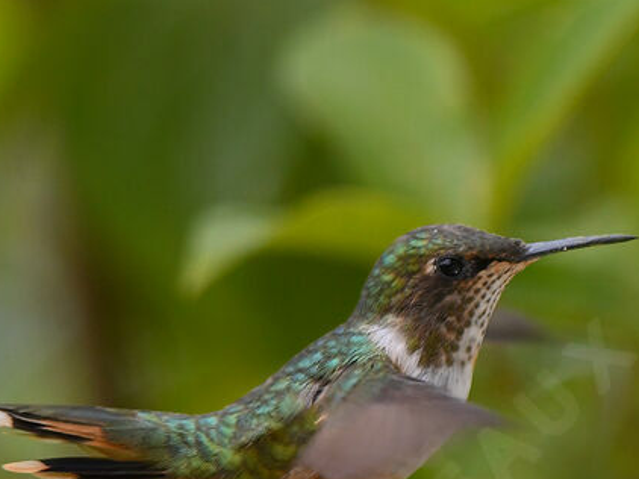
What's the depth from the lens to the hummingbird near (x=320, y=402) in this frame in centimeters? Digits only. 27.4
